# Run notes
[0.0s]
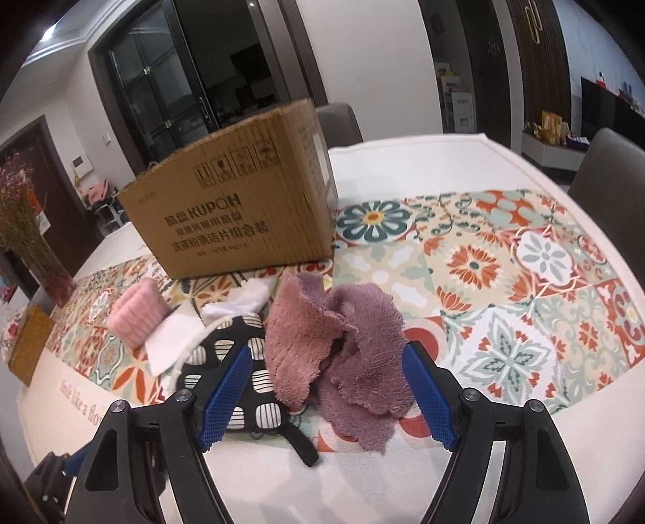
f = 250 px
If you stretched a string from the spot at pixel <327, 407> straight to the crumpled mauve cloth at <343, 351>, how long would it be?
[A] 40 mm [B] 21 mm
A
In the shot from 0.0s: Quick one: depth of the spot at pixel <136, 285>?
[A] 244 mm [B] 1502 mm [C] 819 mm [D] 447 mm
A
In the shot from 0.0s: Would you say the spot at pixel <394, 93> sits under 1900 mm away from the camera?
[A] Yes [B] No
A
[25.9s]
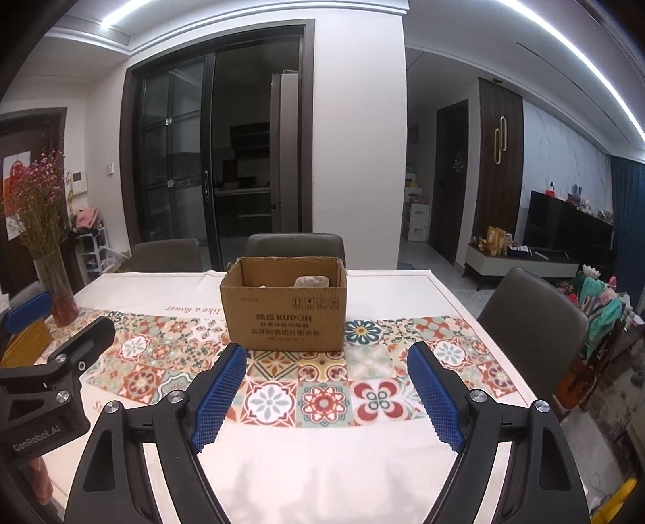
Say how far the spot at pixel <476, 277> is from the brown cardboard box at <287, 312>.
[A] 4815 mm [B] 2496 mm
B
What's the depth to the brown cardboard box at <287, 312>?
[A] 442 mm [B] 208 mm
A
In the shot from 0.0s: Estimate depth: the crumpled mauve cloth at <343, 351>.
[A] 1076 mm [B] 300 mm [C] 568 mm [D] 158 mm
D
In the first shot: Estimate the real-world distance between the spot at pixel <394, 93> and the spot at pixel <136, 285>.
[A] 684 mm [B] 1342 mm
B
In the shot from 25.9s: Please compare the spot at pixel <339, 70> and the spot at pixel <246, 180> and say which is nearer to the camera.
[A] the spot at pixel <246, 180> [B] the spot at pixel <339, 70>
B
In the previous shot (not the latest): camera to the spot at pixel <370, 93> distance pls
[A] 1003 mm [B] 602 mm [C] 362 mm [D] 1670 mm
A
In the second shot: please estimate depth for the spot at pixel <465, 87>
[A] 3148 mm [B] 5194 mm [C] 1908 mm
C
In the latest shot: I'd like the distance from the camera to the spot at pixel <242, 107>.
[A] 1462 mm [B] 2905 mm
B
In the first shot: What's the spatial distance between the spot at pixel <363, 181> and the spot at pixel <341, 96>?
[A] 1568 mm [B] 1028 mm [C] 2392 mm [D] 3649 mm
B
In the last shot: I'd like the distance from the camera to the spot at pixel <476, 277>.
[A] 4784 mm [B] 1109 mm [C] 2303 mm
C
